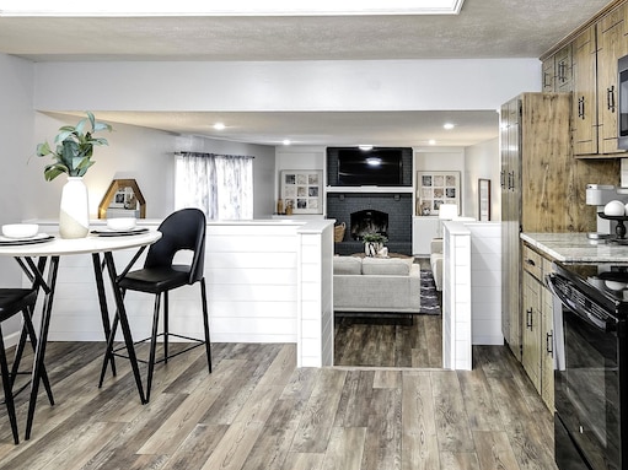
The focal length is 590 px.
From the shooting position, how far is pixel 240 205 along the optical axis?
9.51 meters

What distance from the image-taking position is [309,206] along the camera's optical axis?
11876 mm

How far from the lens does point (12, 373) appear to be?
328 cm

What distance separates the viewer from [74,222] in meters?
3.36

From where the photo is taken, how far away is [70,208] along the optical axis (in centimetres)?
335

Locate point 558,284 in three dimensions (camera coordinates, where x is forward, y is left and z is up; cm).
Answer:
(250, -105, -21)

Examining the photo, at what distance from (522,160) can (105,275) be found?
130 inches

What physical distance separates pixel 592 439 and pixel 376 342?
332cm

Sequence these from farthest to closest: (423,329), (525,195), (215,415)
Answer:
1. (423,329)
2. (525,195)
3. (215,415)

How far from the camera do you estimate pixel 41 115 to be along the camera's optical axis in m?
5.07

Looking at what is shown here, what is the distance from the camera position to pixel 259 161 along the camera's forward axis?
10.7 m

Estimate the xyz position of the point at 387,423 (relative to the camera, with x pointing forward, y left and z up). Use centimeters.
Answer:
(303, -38, -97)

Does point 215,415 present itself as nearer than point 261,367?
Yes

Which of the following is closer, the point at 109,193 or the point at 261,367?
the point at 261,367

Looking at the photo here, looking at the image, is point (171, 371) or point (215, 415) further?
point (171, 371)

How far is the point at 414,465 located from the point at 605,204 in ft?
6.51

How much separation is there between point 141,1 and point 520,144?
2.46 m

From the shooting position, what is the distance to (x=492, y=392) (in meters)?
3.48

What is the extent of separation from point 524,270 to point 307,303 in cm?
143

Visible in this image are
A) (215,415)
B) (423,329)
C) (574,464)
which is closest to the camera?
(574,464)

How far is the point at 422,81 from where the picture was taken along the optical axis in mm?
4626

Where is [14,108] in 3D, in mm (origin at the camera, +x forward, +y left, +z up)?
(4689, 2302, 973)

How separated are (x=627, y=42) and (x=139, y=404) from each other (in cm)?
323
